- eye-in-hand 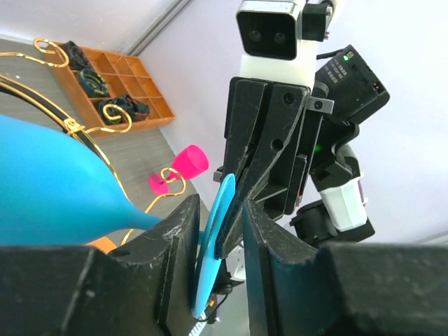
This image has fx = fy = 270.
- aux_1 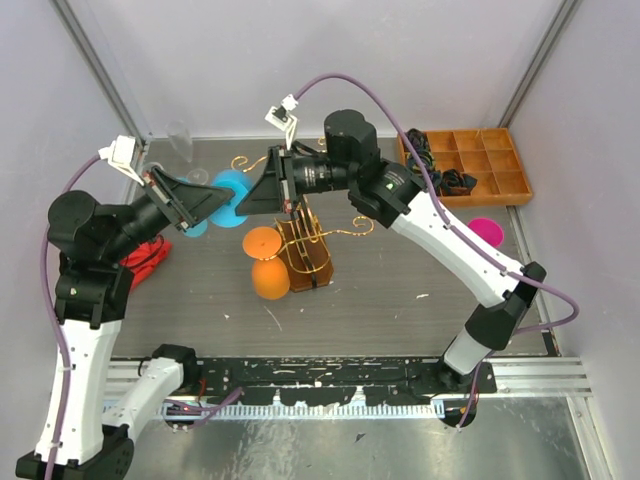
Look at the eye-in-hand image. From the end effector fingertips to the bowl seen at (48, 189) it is 8.9 cm.
